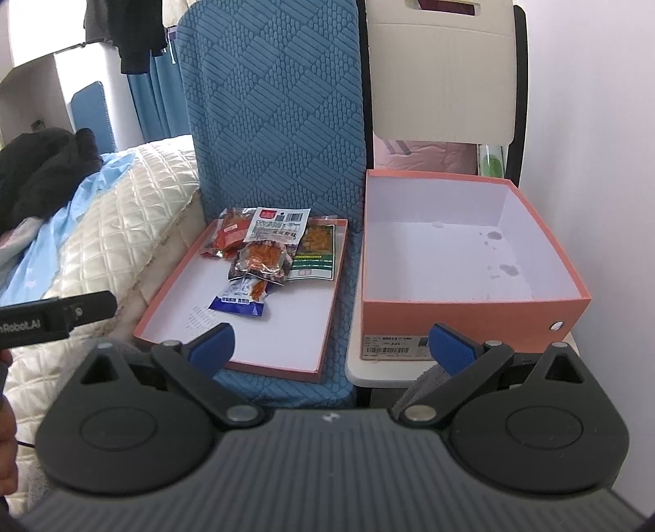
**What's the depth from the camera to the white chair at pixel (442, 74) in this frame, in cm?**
46.3 cm

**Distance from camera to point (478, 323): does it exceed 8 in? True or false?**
True

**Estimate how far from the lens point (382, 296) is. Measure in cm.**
46.7 cm

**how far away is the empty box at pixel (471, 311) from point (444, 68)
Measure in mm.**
435 mm

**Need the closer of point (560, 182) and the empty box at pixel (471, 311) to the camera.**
The empty box at pixel (471, 311)

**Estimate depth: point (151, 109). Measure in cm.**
208.0 cm

